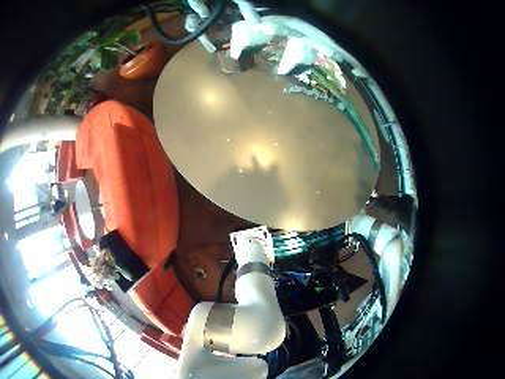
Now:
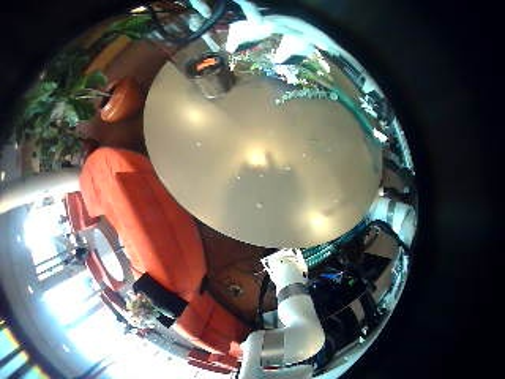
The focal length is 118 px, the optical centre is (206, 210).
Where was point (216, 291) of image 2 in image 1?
[181, 270]
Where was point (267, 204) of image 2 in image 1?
[249, 175]
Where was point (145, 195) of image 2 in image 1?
[138, 152]
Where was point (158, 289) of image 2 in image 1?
[124, 249]
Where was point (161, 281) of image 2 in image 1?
[129, 243]
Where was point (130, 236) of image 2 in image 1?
[110, 191]
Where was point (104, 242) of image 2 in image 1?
[85, 198]
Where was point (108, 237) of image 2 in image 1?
[89, 193]
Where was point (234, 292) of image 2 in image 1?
[197, 275]
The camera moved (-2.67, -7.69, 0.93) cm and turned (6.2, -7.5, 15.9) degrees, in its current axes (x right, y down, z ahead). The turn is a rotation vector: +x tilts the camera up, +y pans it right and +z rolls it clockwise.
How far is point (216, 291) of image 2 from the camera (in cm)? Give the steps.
In image 1: (181, 270)
Lens distortion: too large to triangulate
Estimated depth ≈ 128.2 cm
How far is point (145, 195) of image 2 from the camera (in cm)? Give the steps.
In image 1: (138, 152)
Lens distortion: too large to triangulate
Estimated depth ≈ 74.0 cm
